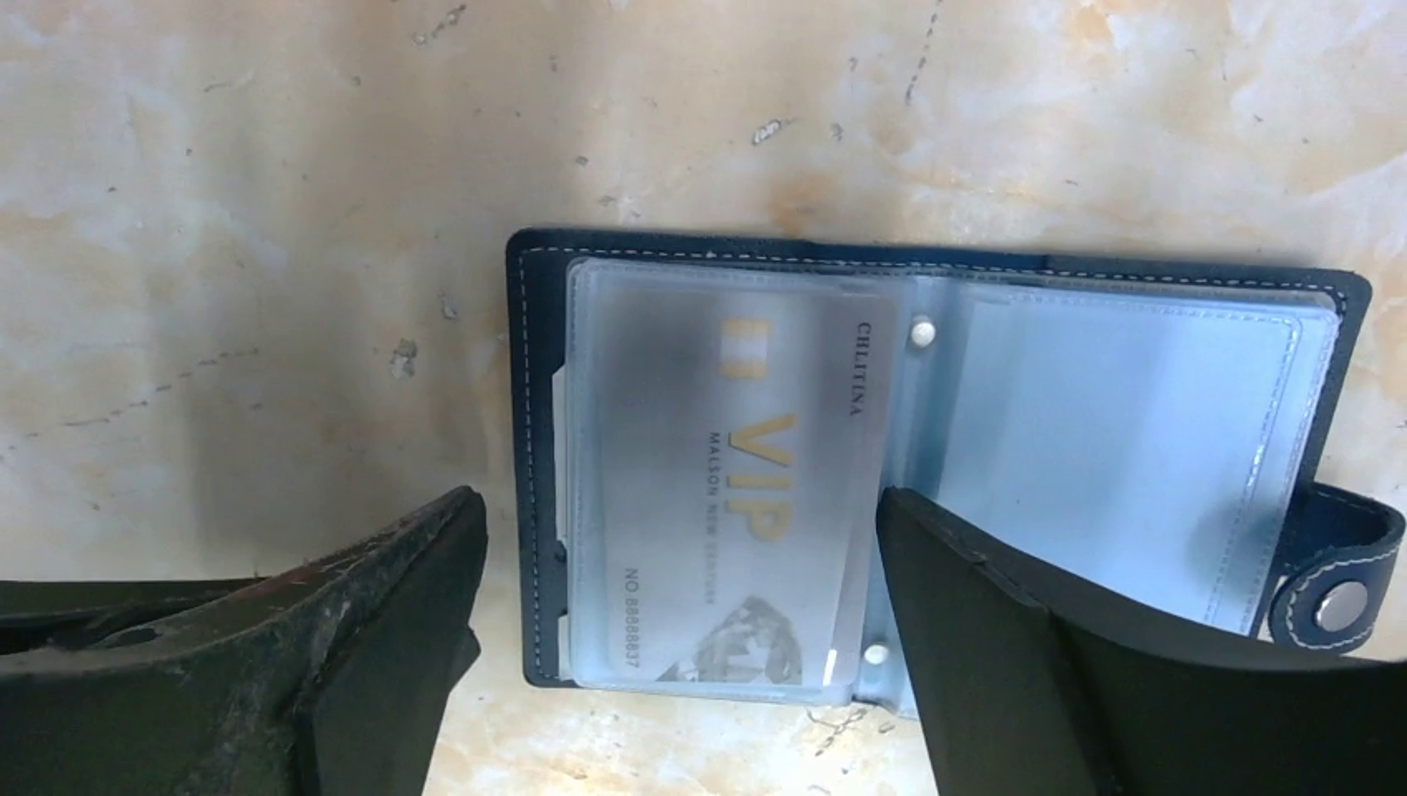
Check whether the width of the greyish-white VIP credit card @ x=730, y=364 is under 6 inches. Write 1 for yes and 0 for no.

1

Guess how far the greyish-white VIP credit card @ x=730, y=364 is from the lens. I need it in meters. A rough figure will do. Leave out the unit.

0.14

